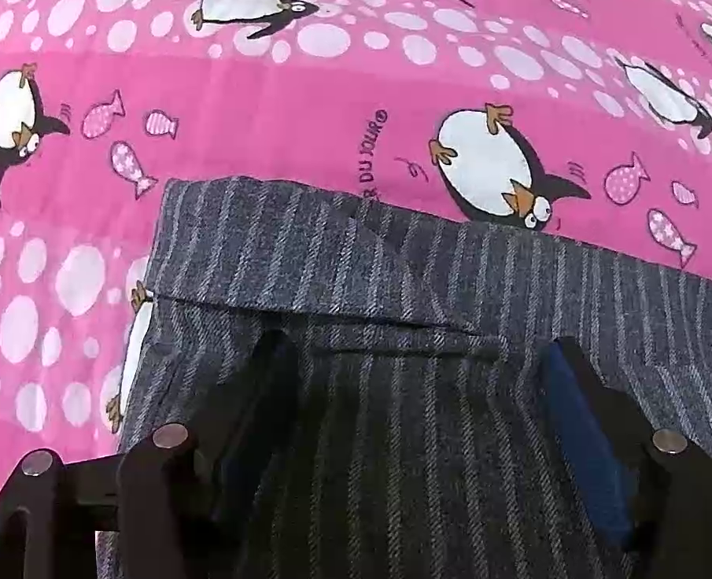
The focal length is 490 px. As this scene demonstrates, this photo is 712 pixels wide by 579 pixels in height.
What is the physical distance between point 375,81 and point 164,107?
2.86 inches

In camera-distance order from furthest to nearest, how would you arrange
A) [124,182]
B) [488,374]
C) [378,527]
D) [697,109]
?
1. [697,109]
2. [124,182]
3. [488,374]
4. [378,527]

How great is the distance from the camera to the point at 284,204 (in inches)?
4.95

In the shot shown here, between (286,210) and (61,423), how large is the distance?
0.088 meters

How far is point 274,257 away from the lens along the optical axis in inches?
4.72

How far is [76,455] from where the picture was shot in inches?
4.39

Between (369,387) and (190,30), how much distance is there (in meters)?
0.141

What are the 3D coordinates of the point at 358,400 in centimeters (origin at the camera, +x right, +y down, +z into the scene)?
(0.0, 2.6, 11.3)

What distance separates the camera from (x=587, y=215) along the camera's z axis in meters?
0.143

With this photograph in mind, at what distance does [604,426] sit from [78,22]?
234 millimetres

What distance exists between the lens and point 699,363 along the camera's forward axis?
114 millimetres

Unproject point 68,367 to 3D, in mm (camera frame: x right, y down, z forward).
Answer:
(-83, 25, 121)

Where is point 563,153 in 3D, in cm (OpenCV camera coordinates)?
(6.9, -4.4, 14.5)

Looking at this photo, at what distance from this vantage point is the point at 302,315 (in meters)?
0.116

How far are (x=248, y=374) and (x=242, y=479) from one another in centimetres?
2.3

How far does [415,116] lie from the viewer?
14.5 centimetres

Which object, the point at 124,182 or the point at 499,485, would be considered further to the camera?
the point at 124,182

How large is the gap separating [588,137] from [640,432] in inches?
4.42

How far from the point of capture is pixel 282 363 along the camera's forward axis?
0.104 meters

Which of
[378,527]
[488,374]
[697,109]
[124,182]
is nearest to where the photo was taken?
[378,527]

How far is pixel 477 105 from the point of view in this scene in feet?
0.482

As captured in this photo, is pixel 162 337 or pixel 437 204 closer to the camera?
pixel 162 337

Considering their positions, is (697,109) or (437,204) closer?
(437,204)
